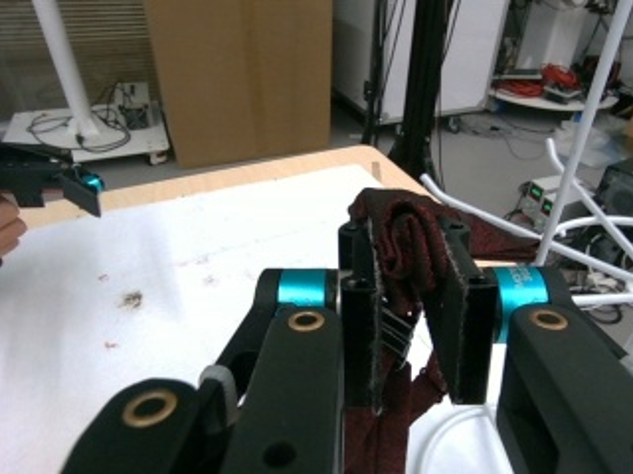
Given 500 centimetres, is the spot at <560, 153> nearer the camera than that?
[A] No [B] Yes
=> [B] Yes
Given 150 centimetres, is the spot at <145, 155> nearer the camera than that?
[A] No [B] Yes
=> [A] No
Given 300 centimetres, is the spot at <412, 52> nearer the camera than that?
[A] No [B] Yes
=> [B] Yes
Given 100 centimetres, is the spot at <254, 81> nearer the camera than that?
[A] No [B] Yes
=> [A] No
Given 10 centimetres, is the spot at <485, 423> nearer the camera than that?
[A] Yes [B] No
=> [B] No
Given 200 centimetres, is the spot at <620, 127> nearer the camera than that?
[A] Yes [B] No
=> [B] No
